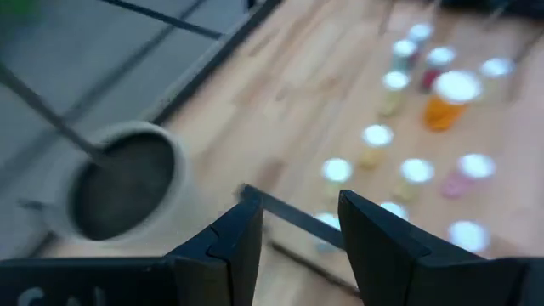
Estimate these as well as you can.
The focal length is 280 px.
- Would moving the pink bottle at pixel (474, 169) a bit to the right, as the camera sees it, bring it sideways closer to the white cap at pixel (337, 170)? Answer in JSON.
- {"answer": "no"}
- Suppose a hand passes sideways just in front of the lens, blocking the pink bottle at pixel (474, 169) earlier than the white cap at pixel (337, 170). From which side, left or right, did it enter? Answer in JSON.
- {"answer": "right"}
